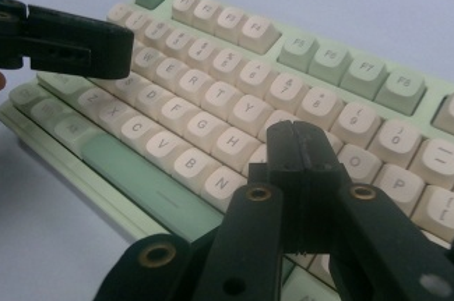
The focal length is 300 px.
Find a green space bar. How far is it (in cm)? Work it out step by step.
Position in the image: (178, 208)
Edges: (138, 203), (161, 171)
Size in pixels = √((161 - 138)² + (203 - 171)²) = 39 px
Actual size ≈ 1.7 cm
Depth = focal length × actual size / size in pixels = 300 × 1.7 / 39 = 13.1 cm
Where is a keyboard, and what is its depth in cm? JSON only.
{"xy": [150, 138], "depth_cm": 14.7}
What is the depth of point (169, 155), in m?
0.140
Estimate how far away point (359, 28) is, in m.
0.221
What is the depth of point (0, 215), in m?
0.164
